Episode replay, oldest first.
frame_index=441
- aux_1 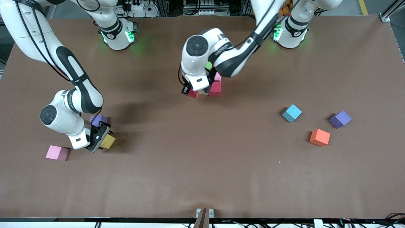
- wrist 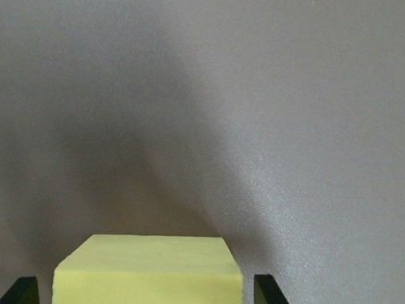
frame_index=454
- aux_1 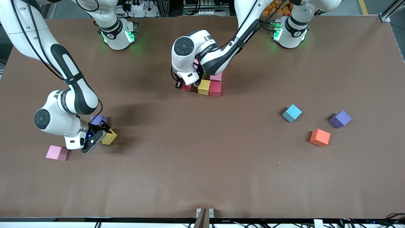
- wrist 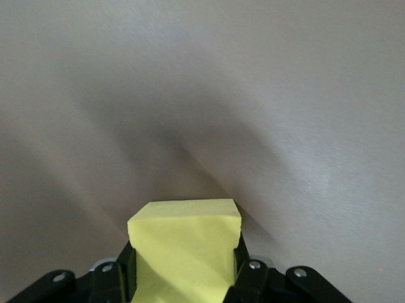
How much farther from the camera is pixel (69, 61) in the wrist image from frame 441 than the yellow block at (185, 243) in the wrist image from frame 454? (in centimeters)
4.4
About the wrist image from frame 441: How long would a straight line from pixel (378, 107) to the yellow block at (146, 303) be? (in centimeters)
14.2
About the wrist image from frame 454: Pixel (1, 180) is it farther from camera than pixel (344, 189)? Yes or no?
Yes.
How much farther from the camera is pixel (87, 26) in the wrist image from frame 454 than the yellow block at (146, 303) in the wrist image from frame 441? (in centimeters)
8.1
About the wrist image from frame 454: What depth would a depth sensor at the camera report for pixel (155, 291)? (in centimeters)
13.1
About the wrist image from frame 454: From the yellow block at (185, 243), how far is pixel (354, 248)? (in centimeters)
12.5
